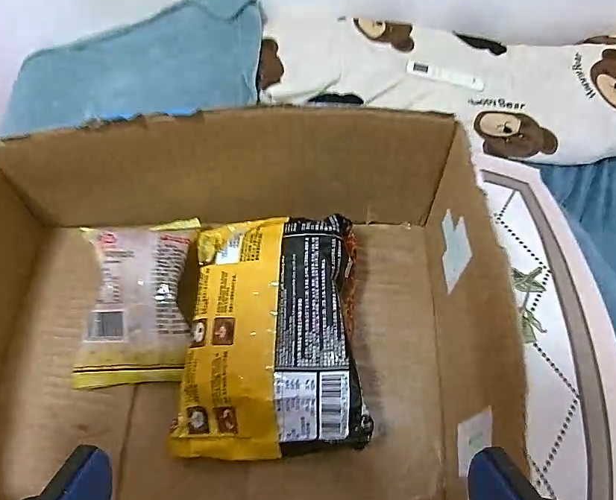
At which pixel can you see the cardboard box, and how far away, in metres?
(210,165), 0.330 metres

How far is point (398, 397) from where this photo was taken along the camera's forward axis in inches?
11.73

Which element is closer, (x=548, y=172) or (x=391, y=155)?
(x=391, y=155)

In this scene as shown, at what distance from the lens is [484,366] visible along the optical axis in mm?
234

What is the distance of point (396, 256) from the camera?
1.187 ft

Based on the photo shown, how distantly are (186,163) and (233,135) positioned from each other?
4.4cm

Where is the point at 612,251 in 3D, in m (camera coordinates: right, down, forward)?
(0.620, -0.019, 0.790)

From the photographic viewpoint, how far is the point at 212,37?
110.5 cm

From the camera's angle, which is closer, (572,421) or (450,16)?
(572,421)

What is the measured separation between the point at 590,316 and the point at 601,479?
136 millimetres

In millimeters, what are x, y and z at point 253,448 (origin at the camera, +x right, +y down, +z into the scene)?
(-33, 123, 265)

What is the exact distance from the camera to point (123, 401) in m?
0.295

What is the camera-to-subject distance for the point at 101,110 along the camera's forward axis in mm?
1040

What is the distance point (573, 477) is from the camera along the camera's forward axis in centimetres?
25.3

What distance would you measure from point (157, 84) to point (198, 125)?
2.891 feet

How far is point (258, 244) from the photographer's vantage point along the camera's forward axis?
32.7 centimetres

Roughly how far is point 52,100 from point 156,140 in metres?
1.030

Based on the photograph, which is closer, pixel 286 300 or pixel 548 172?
pixel 286 300
